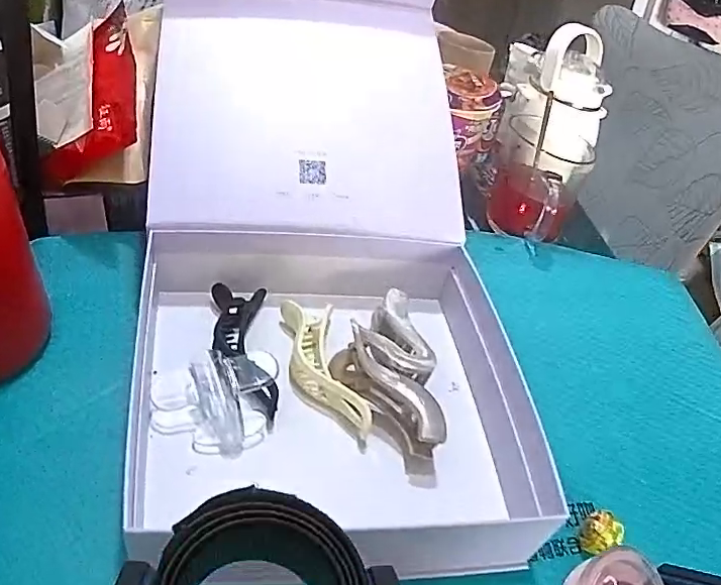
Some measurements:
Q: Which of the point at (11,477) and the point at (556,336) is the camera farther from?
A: The point at (556,336).
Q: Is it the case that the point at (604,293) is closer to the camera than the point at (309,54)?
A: No.
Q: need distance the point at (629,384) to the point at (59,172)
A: Approx. 18.4 inches.
